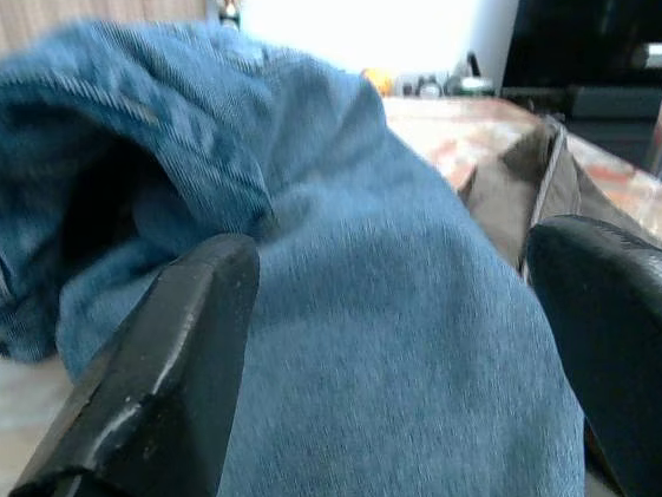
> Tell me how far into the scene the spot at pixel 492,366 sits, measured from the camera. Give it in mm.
126 millimeters.
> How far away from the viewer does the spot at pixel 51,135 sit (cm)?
12.7 centimeters.
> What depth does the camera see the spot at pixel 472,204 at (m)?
0.284 meters.
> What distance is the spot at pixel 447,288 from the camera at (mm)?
141 millimeters.
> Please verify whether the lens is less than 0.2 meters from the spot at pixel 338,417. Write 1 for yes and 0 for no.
1
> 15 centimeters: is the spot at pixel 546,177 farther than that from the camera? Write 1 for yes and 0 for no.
1
